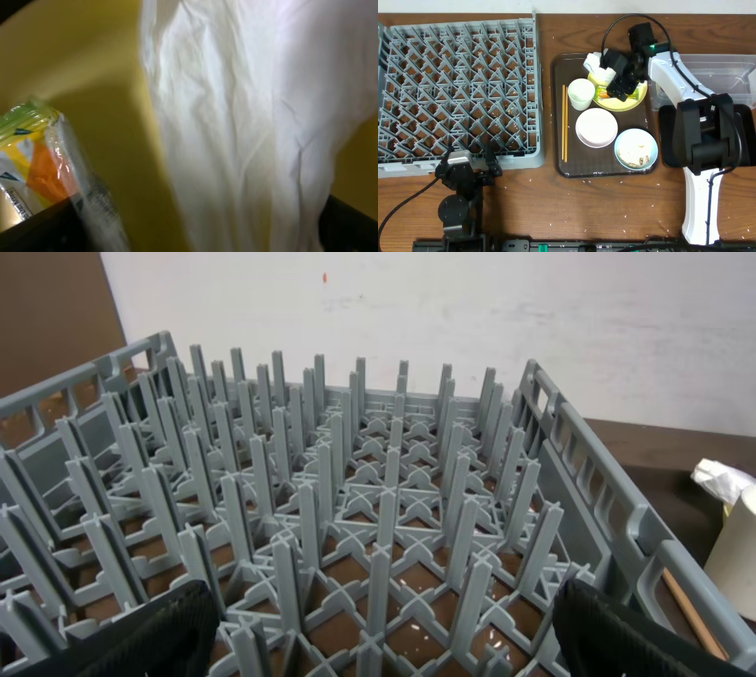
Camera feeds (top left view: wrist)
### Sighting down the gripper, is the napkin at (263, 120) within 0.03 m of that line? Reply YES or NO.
NO

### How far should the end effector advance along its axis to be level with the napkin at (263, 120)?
The napkin at (263, 120): 2.1 cm.

